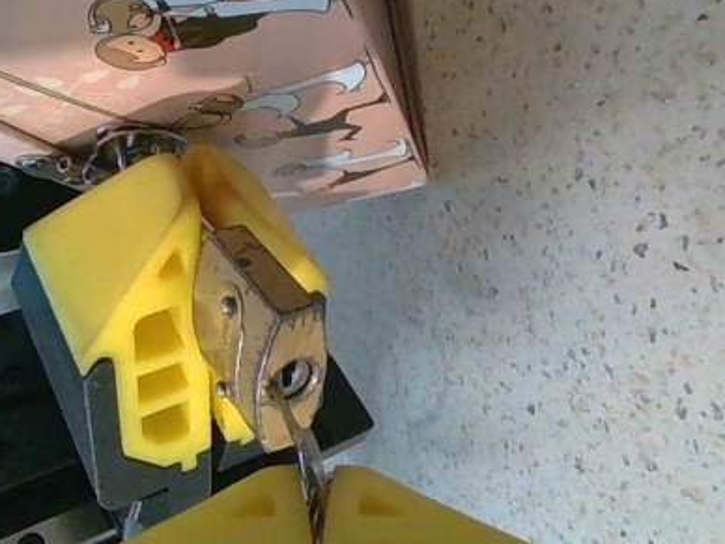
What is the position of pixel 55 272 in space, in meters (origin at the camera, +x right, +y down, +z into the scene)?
(-0.057, 0.000, 0.132)

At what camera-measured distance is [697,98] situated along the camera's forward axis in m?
0.141

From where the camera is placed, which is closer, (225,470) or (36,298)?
(36,298)

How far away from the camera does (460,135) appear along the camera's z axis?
0.238m

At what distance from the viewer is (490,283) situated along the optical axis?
0.231m

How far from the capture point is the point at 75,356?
0.126 meters

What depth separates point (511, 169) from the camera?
8.26 inches

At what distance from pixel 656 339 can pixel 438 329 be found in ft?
0.390

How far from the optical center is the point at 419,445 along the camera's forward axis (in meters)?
0.311

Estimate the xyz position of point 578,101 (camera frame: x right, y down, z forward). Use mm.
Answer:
(51, -41, 176)

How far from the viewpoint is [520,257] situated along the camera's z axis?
21.2 centimetres

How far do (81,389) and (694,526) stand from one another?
0.127 m

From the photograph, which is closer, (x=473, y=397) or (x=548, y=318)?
(x=548, y=318)

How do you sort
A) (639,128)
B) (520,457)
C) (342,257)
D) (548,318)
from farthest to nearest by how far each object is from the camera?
(342,257) → (520,457) → (548,318) → (639,128)

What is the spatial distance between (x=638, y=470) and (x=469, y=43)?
0.421 feet

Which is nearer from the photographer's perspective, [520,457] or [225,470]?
[225,470]

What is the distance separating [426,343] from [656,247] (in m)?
0.138

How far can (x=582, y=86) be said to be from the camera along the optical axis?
0.174 m

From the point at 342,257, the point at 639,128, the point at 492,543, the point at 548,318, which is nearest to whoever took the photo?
the point at 492,543

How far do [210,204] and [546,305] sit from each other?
0.107 m

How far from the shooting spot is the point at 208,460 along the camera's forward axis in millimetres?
155

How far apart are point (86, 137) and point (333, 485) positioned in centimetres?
9.3

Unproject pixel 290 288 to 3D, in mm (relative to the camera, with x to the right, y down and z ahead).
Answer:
(-11, 3, 116)
